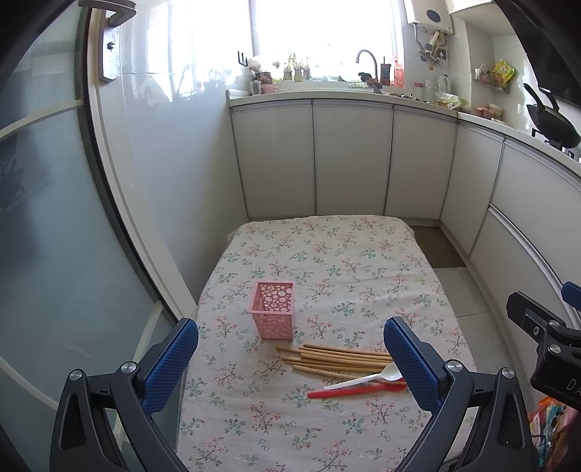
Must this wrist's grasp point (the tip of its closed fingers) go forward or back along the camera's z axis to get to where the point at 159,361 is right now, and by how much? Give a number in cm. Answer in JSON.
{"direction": "back", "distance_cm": 5.9}

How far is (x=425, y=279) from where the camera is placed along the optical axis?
531mm

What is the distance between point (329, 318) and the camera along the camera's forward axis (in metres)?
0.47

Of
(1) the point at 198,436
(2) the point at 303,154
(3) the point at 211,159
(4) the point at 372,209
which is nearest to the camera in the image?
(1) the point at 198,436

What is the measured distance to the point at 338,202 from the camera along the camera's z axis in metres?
1.22

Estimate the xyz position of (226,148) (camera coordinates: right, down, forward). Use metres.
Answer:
(-0.309, -0.506, 0.943)

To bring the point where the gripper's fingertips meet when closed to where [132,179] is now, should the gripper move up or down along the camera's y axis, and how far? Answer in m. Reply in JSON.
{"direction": "up", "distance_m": 0.153}

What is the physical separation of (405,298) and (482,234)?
28.94 inches

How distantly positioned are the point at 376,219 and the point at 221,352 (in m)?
0.65

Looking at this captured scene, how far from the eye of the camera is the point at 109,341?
22.5 cm

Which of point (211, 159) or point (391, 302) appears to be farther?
point (211, 159)

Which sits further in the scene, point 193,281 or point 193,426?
point 193,281

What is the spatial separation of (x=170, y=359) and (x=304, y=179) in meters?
1.16

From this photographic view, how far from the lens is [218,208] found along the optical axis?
0.91 meters

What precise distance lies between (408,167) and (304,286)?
0.95m

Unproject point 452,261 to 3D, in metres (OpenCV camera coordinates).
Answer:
(0.906, 0.036, 1.020)

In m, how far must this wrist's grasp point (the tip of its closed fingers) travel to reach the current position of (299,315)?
0.37

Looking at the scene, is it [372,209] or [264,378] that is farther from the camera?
[372,209]

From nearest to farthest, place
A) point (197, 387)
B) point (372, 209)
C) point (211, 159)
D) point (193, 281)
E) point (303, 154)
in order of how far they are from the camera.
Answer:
point (197, 387)
point (193, 281)
point (211, 159)
point (303, 154)
point (372, 209)

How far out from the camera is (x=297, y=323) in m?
0.47

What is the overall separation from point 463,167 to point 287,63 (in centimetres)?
133.4

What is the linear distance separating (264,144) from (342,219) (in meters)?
0.61

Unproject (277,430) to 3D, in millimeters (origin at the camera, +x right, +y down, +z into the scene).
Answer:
(-23, 294, 291)

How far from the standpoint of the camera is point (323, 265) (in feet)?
2.01

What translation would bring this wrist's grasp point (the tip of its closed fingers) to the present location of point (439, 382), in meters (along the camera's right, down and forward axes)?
(0.054, 0.011, -0.073)

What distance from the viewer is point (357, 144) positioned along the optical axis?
99.5 centimetres

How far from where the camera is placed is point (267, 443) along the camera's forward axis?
0.889ft
